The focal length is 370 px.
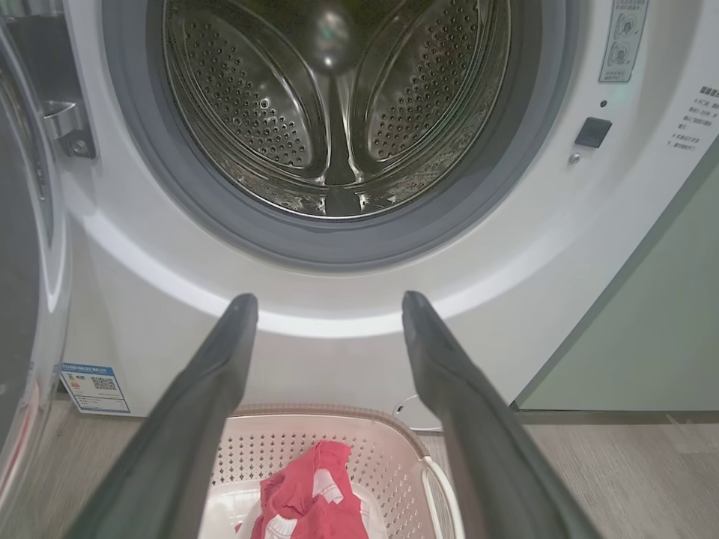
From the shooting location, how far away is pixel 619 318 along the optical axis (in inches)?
17.97

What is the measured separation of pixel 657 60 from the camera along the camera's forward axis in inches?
10.81

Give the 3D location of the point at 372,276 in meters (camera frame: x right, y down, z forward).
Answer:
(0.014, 0.007, 0.393)

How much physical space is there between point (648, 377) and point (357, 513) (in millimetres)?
472

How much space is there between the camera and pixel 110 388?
455mm

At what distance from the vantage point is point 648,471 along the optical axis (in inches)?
24.76

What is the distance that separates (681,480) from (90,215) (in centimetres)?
96.1

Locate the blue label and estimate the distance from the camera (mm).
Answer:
[93, 385], 449 mm

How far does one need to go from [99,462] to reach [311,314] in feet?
1.250

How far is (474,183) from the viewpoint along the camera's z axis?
339 millimetres

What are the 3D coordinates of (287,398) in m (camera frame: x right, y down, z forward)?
(-0.096, 0.174, 0.485)

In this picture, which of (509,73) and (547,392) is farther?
(547,392)

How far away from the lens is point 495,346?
448 millimetres

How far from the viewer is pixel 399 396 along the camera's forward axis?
50.1cm

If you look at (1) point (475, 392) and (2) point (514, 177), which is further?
(2) point (514, 177)

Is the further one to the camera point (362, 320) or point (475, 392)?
point (362, 320)

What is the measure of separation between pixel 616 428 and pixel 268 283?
72.4cm

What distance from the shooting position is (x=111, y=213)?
1.055 feet
